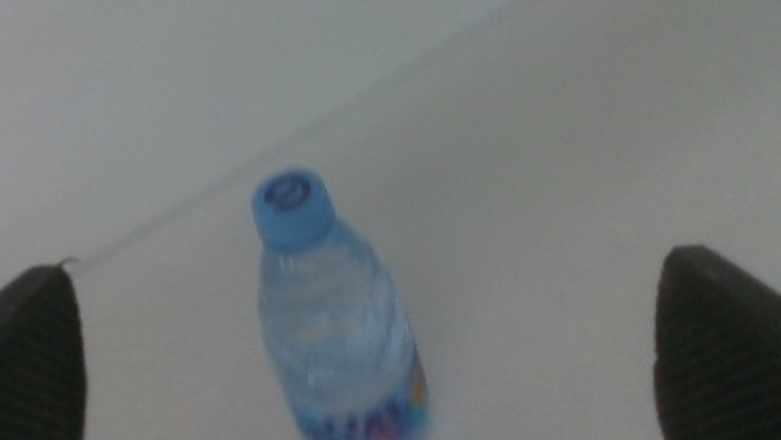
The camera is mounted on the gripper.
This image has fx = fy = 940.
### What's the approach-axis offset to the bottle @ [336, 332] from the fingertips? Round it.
0.22 metres

